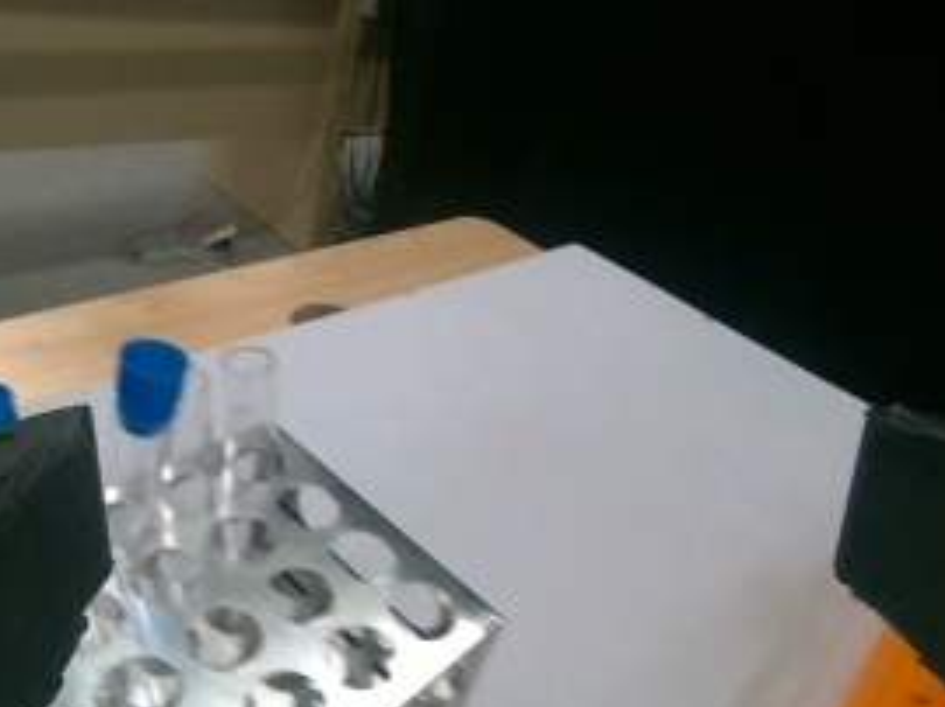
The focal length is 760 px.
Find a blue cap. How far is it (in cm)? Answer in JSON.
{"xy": [152, 358], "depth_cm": 17.6}
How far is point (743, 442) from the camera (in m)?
0.435
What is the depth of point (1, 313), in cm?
156.4
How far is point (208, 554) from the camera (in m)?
0.202
